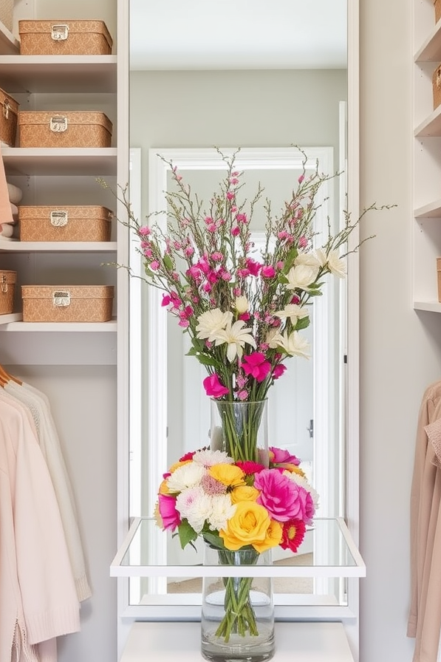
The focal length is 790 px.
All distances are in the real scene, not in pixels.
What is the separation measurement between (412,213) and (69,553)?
1.48 m

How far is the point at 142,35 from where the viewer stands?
223cm

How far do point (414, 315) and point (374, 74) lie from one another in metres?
0.77

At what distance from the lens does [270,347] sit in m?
1.83

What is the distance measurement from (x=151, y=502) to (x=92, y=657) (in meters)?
0.63

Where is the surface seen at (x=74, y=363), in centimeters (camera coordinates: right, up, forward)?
(-46, -10, 250)

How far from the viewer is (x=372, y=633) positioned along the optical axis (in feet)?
8.20

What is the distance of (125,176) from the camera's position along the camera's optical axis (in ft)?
7.30

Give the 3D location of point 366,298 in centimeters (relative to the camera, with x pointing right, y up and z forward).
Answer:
(46, 10, 249)

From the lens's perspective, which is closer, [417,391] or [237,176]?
[237,176]

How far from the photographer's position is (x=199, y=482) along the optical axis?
1776 millimetres

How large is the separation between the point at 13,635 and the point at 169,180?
1.29m

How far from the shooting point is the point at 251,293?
1.86m

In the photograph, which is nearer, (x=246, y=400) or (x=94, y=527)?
(x=246, y=400)

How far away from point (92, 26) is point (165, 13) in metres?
0.21

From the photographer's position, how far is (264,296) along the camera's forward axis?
1.82 meters

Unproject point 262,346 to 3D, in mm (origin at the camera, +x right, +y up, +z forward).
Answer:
(98, -34, 1831)

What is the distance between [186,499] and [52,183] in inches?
47.6

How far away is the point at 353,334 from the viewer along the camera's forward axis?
2.25 meters

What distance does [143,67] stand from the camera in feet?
7.30
